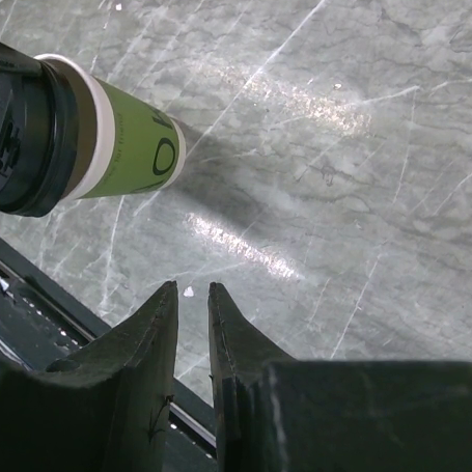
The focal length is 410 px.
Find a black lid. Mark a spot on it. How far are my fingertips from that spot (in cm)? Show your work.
Where the fingertips would meet: pixel (193, 290), depth ≈ 14.9 cm
Black lid: pixel (19, 119), depth ≈ 19.9 cm
Ahead = object depth − fingertip depth = 19.9 − 14.9 = 5.0 cm
Right of the fingertips ≈ -8.7 cm
Down from the fingertips ≈ -7.7 cm
Total distance = √(ahead² + right² + down²) = √(5.0² + (-8.7)² + (-7.7)²) = 12.6 cm
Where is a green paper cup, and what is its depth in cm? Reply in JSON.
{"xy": [132, 147], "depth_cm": 24.8}
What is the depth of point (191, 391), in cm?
33.1
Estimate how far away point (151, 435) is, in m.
0.085
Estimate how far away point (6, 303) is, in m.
0.437
